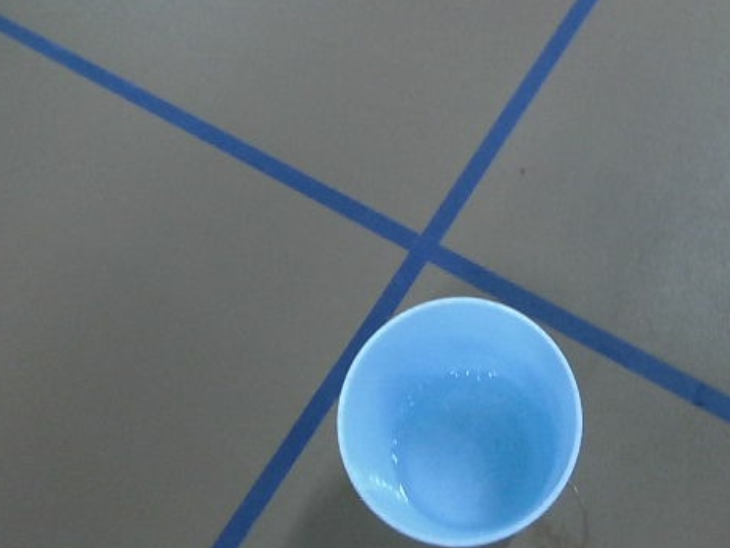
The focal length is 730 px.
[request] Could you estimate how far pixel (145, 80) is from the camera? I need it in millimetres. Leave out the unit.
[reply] 423
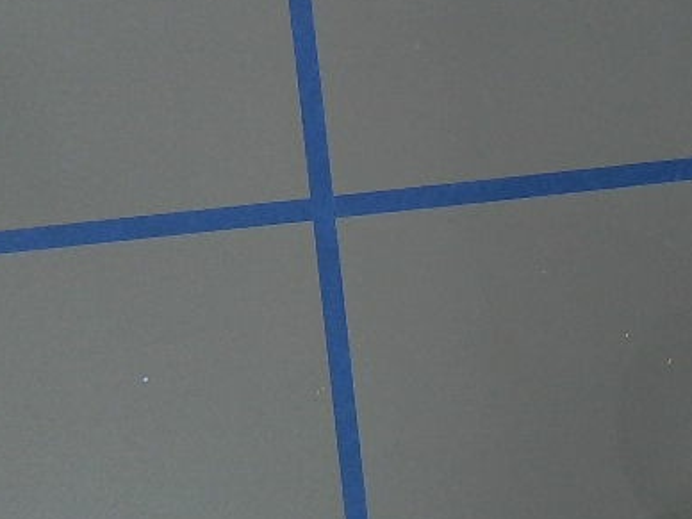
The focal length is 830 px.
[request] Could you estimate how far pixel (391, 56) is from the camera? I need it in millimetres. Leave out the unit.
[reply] 363
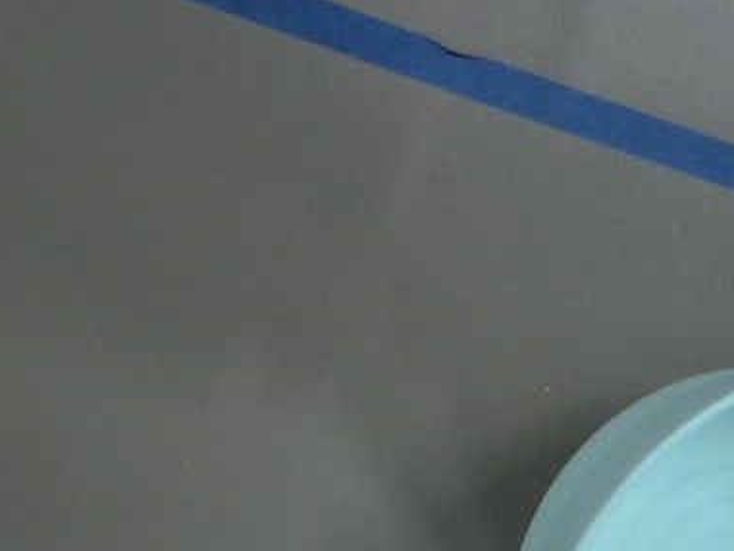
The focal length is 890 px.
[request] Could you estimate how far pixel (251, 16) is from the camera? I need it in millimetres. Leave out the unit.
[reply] 196
